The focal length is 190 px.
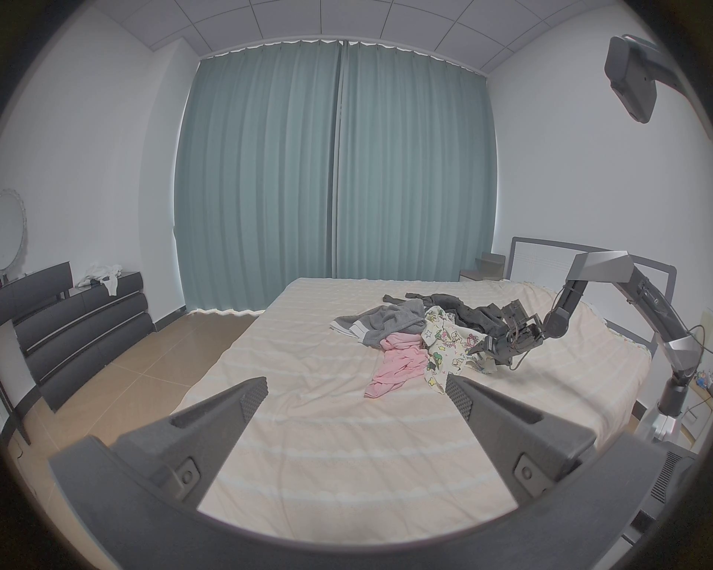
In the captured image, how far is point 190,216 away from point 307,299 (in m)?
1.56

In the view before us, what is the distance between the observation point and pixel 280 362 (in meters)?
0.50

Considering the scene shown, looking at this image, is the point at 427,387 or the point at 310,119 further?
the point at 310,119

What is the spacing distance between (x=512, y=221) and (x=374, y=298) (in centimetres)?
165.6

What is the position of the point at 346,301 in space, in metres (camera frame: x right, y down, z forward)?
(-0.052, 0.087, 0.997)

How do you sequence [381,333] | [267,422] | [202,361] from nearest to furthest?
1. [267,422]
2. [381,333]
3. [202,361]

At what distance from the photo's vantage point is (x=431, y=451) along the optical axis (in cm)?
25.7

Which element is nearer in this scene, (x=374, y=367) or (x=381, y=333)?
(x=374, y=367)

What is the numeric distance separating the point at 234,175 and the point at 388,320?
70.10 inches

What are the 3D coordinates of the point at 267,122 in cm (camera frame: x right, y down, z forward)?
(-78.3, -143.6, 128.2)

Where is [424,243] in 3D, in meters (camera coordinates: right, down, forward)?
(0.652, -0.401, 1.752)

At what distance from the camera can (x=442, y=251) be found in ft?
5.87

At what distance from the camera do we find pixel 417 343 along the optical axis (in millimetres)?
546

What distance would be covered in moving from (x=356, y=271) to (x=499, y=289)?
3.916ft

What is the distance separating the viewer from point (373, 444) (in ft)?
0.91

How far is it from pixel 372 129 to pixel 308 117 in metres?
0.58

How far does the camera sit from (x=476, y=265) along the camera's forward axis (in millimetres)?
1947

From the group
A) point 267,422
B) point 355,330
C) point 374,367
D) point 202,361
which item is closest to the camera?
point 267,422

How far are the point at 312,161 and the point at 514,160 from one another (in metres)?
1.94

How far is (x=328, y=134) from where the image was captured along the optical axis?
1378 millimetres

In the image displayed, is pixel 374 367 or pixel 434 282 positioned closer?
pixel 374 367

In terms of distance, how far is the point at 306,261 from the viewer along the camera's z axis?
1.67 metres

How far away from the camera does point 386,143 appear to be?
57.32 inches
